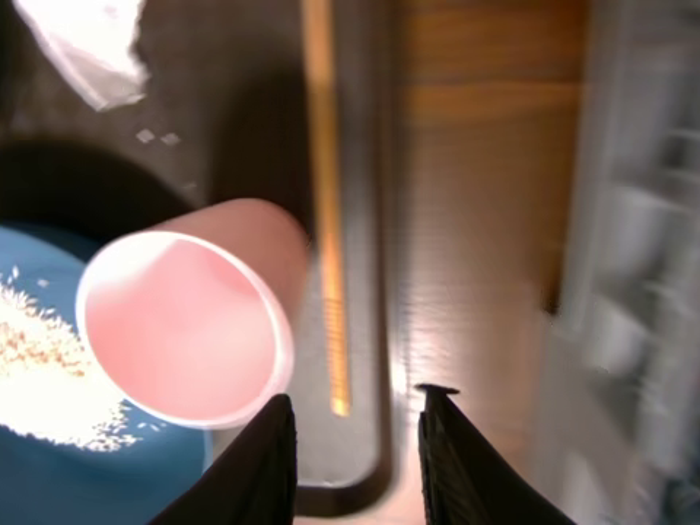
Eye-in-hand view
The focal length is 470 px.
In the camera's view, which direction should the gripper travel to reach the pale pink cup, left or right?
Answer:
left
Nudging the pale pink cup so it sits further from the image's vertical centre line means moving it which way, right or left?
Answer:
left
